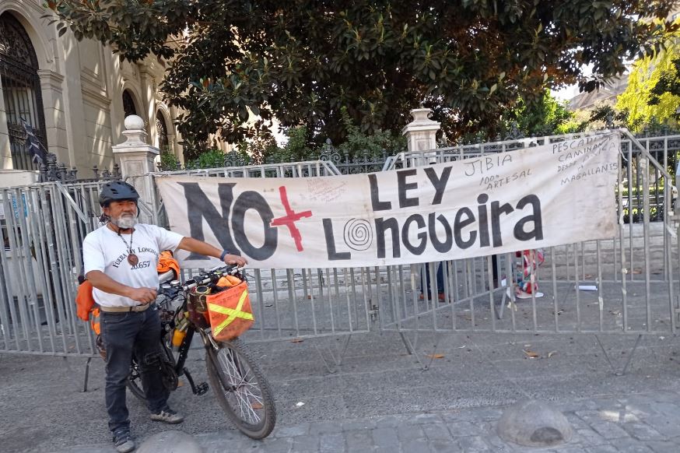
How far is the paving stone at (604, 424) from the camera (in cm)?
326.1
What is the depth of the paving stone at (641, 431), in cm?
314.6
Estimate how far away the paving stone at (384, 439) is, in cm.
330.3
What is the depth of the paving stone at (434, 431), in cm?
332.6
